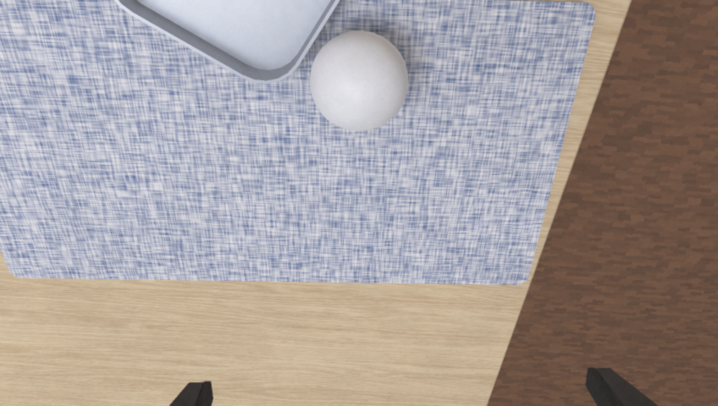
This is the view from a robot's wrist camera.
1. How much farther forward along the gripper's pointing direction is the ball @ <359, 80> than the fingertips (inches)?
10.9 inches
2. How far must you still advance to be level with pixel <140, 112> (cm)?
35.3 centimeters
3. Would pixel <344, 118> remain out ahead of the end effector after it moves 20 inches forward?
no
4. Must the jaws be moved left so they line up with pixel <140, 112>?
yes
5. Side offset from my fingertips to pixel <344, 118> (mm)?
left: 10 millimeters
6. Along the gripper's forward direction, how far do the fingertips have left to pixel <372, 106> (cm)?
27.8 centimeters
